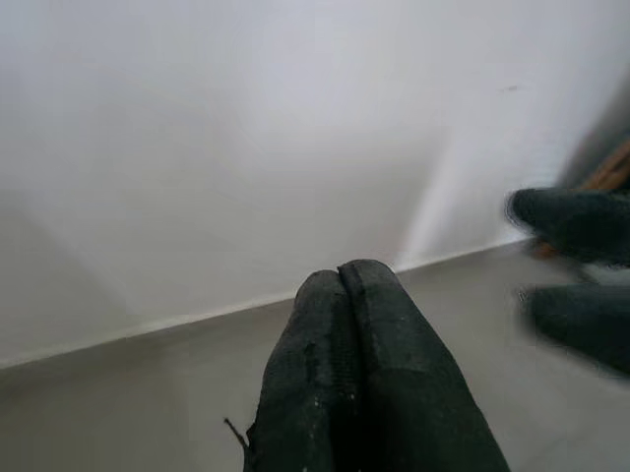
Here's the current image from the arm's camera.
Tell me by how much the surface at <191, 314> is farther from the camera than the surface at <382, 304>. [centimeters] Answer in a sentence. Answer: The surface at <191, 314> is farther by 82.5 centimeters.
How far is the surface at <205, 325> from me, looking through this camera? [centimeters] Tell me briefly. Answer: 93.9 centimeters or so.
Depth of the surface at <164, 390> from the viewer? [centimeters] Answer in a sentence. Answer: It's 83.7 centimeters away.
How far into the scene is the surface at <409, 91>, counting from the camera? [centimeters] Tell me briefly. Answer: Estimated at 82.5 centimeters.
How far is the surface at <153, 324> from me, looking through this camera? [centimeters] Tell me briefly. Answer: Depth: 86.8 centimeters.
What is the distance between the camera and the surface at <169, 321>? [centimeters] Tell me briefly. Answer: Estimated at 88.1 centimeters.
